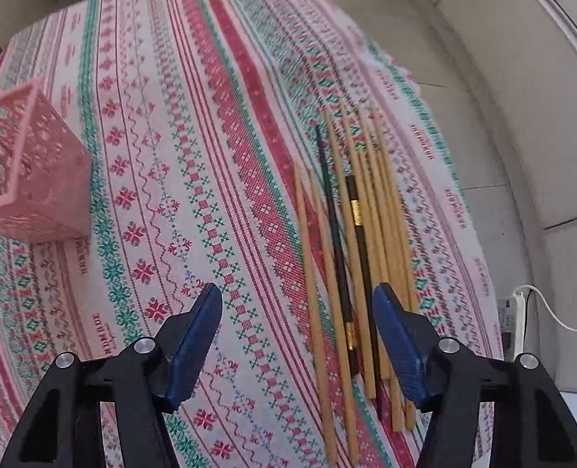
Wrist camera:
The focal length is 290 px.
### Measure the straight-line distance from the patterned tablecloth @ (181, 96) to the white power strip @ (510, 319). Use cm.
About 68.6 cm.

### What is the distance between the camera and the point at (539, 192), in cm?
I'd say 48.5 cm.

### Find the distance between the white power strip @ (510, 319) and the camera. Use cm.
Roughly 46.9 cm from the viewpoint.

